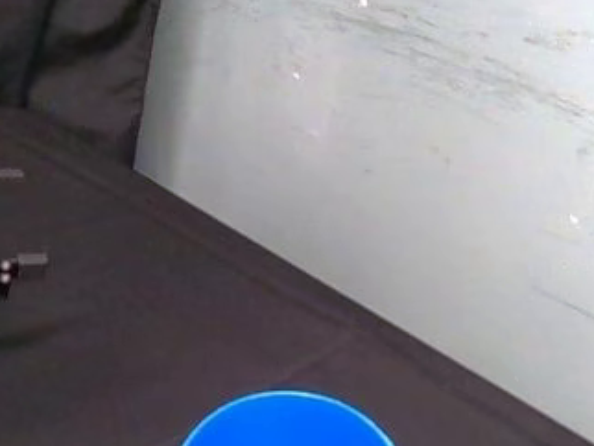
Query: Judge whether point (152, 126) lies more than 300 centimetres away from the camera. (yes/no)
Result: no
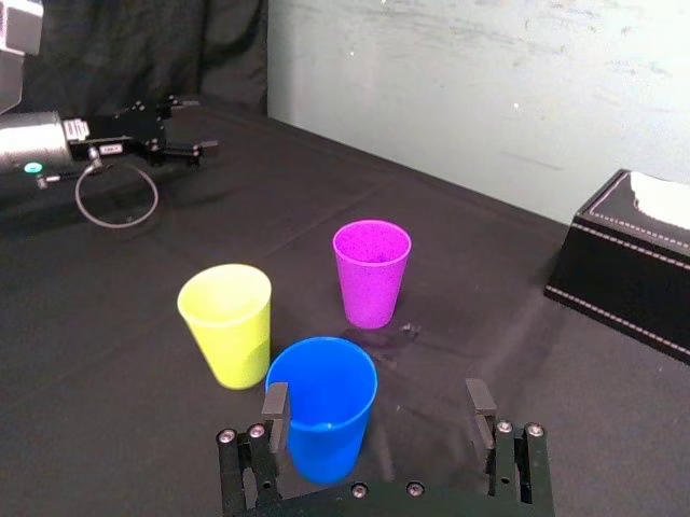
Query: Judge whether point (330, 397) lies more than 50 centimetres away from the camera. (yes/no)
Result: no
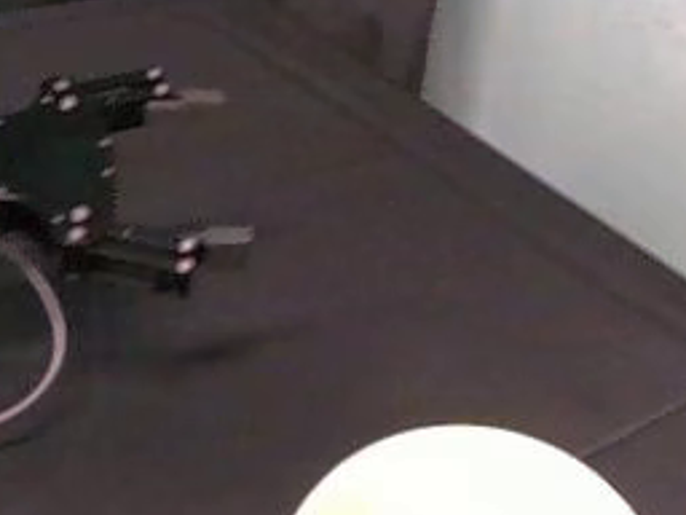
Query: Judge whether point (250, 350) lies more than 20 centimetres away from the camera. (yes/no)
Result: yes
